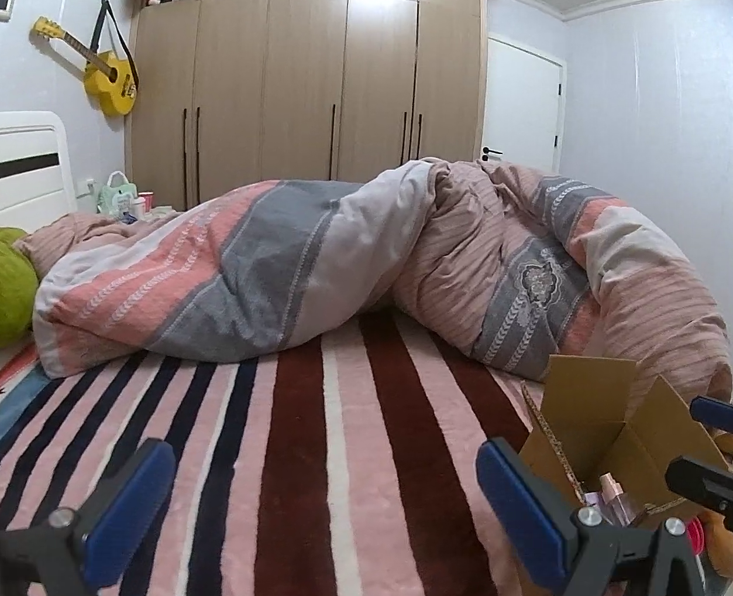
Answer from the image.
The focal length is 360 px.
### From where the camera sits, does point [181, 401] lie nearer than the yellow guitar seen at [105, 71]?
yes

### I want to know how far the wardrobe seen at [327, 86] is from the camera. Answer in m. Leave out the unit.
1.786

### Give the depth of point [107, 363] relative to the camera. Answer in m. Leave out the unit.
0.504

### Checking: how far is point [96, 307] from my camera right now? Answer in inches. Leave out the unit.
17.7

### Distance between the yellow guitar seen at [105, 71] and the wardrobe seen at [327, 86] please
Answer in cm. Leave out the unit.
123.2

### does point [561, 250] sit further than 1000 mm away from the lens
no

